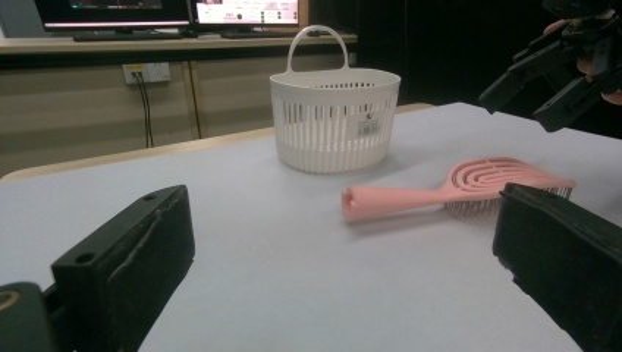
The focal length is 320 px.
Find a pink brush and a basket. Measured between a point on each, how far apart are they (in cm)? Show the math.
Pink brush: at (478, 178), depth ~ 30.2 cm
Basket: at (333, 104), depth ~ 32.6 cm
Offset in the image plane ~ 15.6 cm
Depth offset = 32.6 - 30.2 = 2.4 cm
Total distance = sqrt(offset in the image plane**2 + depth offset**2) = sqrt(15.6**2 + 2.4**2) = 15.8 cm
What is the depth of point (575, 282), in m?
0.065
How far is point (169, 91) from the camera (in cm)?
136.7
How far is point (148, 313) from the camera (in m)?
0.070
